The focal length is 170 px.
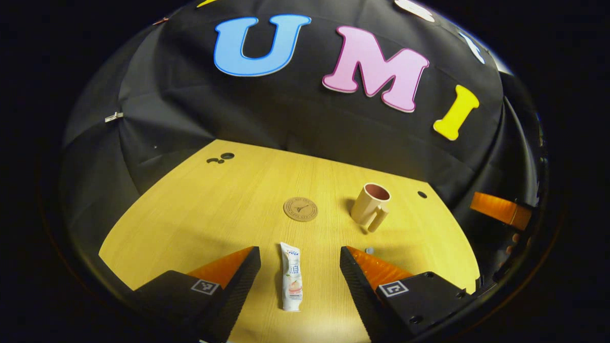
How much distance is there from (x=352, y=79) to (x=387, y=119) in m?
0.211

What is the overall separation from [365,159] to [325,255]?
1.669ft

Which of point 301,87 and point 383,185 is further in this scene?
point 383,185

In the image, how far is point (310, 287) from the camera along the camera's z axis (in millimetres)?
232

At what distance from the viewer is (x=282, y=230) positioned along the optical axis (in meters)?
0.348

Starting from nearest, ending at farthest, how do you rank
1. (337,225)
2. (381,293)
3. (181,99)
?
(381,293) < (337,225) < (181,99)

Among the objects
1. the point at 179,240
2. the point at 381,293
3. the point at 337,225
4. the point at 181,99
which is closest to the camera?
the point at 381,293

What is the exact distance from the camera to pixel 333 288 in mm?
235

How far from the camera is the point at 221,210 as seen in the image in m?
0.353

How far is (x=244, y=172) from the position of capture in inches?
20.08

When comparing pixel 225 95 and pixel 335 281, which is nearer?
pixel 335 281

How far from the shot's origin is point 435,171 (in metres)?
0.633

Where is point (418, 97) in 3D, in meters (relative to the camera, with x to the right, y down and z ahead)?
(0.416, -0.319, 0.435)

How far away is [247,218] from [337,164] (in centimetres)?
46.1

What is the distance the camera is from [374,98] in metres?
0.490

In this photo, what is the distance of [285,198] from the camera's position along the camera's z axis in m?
0.445

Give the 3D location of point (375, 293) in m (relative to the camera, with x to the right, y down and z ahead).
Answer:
(0.044, 0.085, 0.066)

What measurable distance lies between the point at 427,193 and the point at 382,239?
458 mm

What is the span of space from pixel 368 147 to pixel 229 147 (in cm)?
58.3

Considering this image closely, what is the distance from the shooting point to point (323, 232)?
1.199 feet

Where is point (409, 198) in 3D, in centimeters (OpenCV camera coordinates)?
(40.8, 11.5, 53.7)

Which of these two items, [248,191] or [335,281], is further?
[248,191]

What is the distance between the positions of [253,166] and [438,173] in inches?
34.17
